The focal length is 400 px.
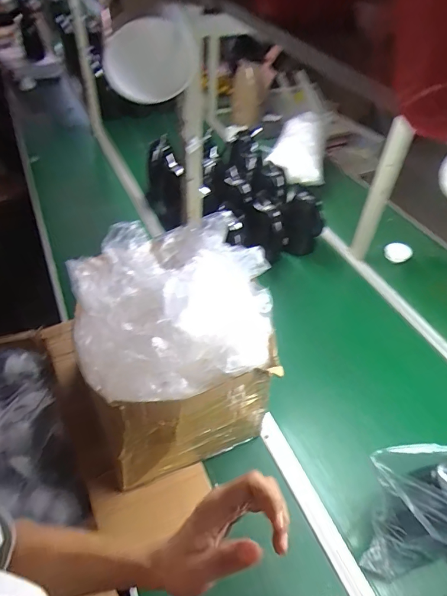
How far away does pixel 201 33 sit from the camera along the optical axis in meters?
0.686

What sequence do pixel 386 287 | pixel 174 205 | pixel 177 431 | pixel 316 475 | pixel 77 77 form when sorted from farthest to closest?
1. pixel 77 77
2. pixel 174 205
3. pixel 386 287
4. pixel 316 475
5. pixel 177 431

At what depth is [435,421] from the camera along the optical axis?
2.718 feet

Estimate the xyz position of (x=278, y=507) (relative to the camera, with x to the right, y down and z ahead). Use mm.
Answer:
(46, 176, 334)

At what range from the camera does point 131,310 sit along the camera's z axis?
69.8 centimetres

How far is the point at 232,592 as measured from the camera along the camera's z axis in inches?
26.67

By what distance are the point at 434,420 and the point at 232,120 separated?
5.366 feet

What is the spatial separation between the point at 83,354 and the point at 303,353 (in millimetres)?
578

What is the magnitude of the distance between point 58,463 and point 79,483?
0.060 meters

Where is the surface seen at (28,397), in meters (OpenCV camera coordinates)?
(-0.432, 0.221, 0.884)

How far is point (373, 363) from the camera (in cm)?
93.0

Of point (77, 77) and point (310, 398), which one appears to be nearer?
point (310, 398)

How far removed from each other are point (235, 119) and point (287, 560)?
1830 millimetres

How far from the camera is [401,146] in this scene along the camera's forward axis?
3.227ft

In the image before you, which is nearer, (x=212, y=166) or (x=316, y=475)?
(x=316, y=475)

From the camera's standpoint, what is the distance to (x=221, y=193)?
1207 millimetres

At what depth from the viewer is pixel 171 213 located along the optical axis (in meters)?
1.365

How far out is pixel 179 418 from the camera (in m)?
0.635

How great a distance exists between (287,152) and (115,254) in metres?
0.929

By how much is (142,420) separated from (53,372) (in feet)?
1.381

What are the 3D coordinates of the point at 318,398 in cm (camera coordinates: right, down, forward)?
(22.1, 23.4, 92.3)

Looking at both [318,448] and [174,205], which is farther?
[174,205]

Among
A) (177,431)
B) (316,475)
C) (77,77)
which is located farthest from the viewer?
(77,77)
